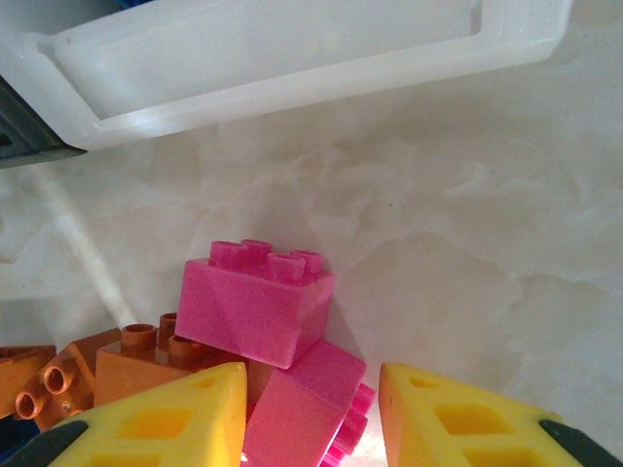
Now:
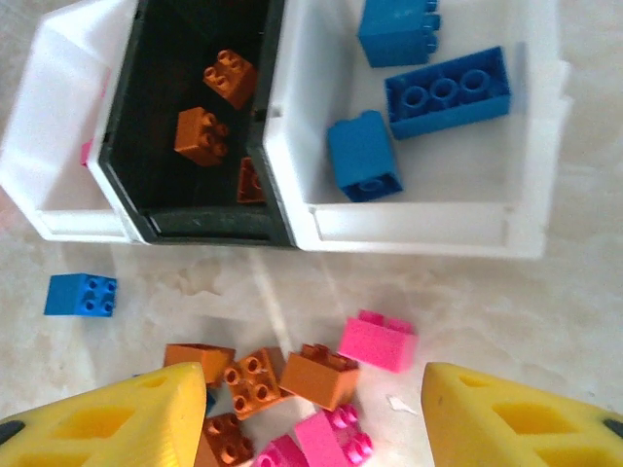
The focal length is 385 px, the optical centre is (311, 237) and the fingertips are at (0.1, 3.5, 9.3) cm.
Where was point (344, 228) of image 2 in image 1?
[137, 76]
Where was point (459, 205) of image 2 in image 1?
out of view
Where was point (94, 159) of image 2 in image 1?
out of view
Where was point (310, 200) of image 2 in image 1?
[35, 25]
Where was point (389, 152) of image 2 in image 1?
out of view
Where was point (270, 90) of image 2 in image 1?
out of view
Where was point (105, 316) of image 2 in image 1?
out of view
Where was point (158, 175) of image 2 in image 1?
out of view
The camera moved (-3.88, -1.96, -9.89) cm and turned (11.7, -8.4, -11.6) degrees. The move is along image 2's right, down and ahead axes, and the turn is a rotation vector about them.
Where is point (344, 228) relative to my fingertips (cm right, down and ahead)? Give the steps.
Same point in image 1: (137, 76)
Lens distortion: small
With the camera's turn undone = (137, 76) rotated by (-11.7, 8.4, 11.6) degrees = (234, 145)
Parallax in x = 234 - 344 = -110 px
Pixels from centre = 234 - 311 = -77 px
Depth = (focal length · move right - pixels from centre · move ahead) / parallax = (385 · (-3.88) - (-77) · (-9.89)) / (-110) = (-1493.8 - 761.53) / (-110) = -2255.33 / (-110) = 20.5 cm
Right of the camera = (x - centre x) · depth / focal length = (344 - 311) · 20.5 / 385 = 1.8 cm
Down from the camera = (y - centre y) · depth / focal length = (228 - 237) · 20.5 / 385 = -0.5 cm
From the fingertips = (right, down, depth) - fingertips = (1.8, -0.5, 20.5) - (0.1, 3.5, 9.3) = (1.7, -4.0, 11.2) cm
Is that point where the fingertips would close? no
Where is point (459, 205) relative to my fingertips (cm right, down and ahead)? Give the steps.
Same point in image 1: out of view, so can't triangulate
Depth by eye ≈ 17.1 cm
Right of the camera = (x - centre x) · depth / focal length = (459 - 311) · 17.1 / 385 = 6.6 cm
Down from the camera = (y - centre y) · depth / focal length = (205 - 237) · 17.1 / 385 = -1.4 cm
From the fingertips = (right, down, depth) - fingertips = (6.6, -1.4, 17.1) - (0.1, 3.5, 9.3) = (6.5, -4.9, 7.8) cm
Is that point where the fingertips would close? no
